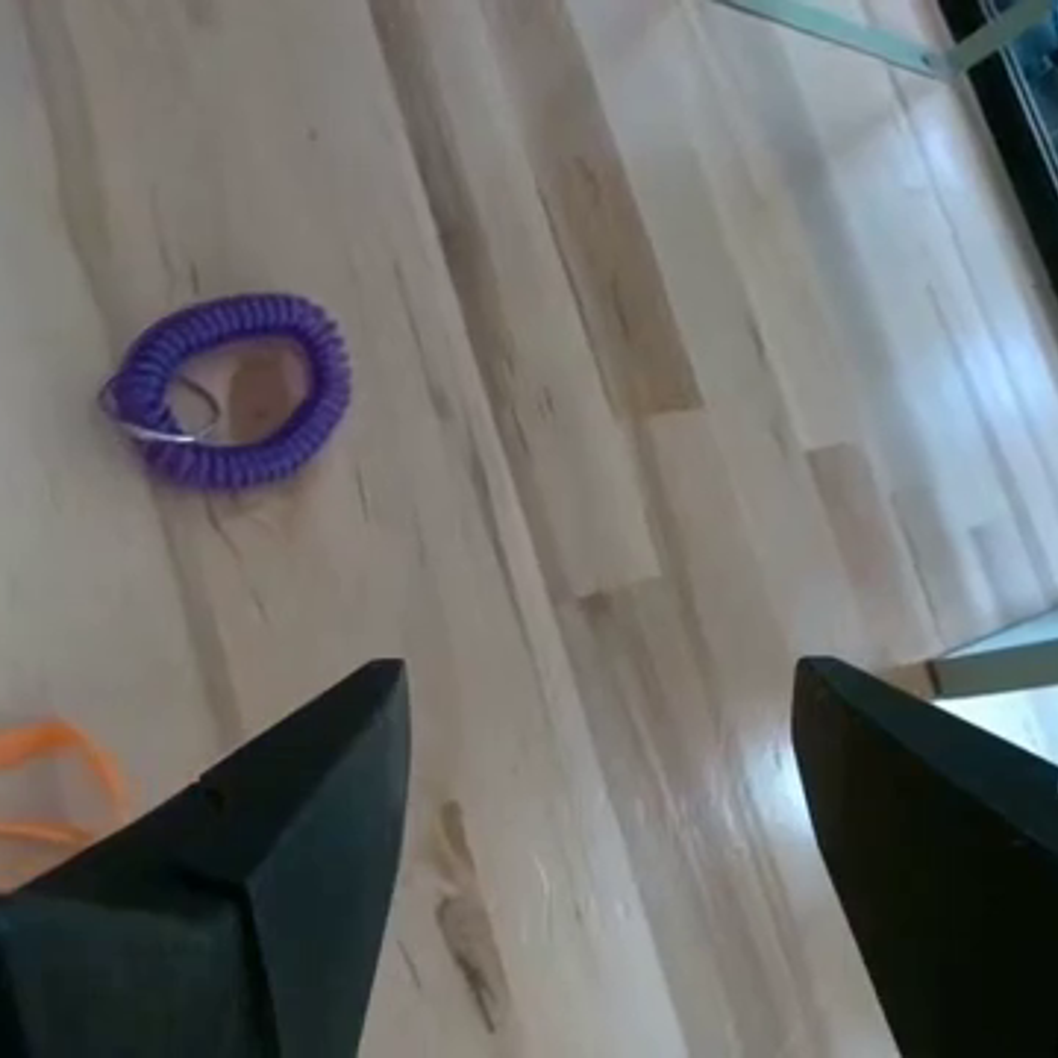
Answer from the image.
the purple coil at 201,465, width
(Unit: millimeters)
55 mm
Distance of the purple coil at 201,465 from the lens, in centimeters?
20.0 cm
